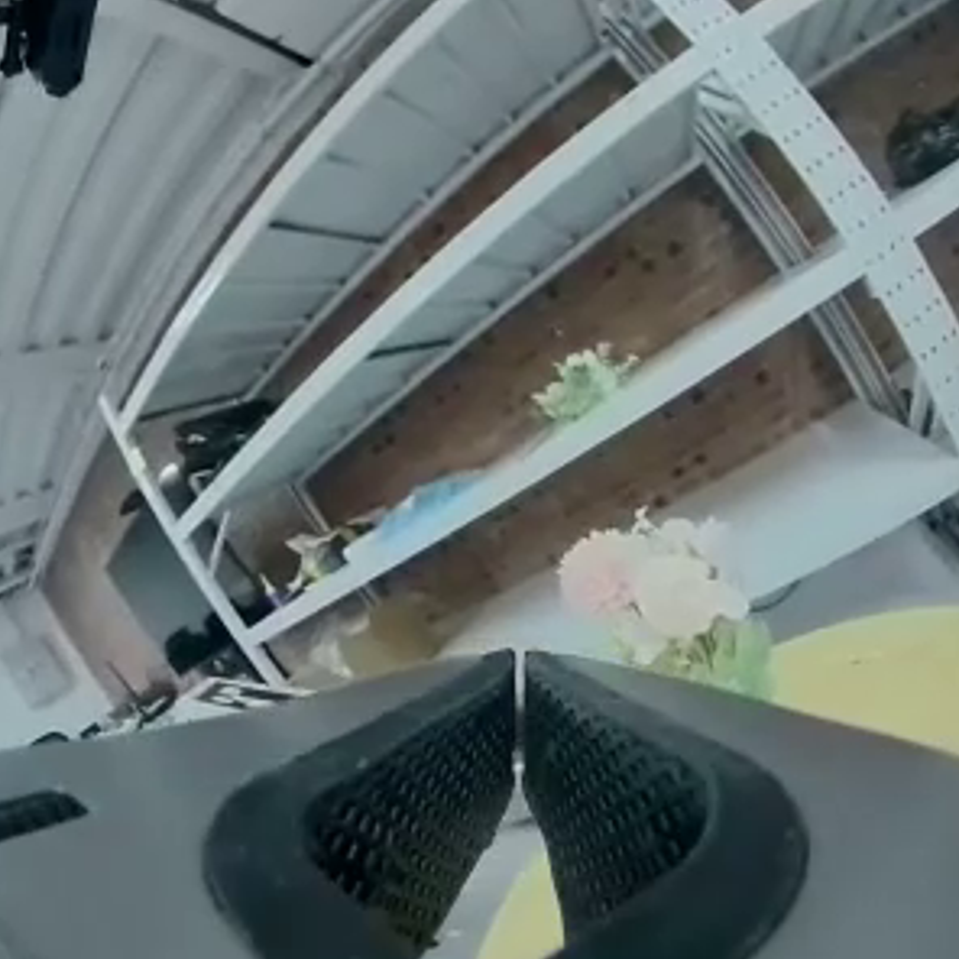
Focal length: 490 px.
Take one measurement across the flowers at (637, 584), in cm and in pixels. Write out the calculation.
Actual size ≈ 11.2 cm
Edge pixels: (557, 566), (750, 611)
Size in pixels = √((750 − 557)² + (611 − 566)²) = 198 px
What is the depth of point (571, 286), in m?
1.468
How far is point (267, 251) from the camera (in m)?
1.143
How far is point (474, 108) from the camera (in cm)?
119.4
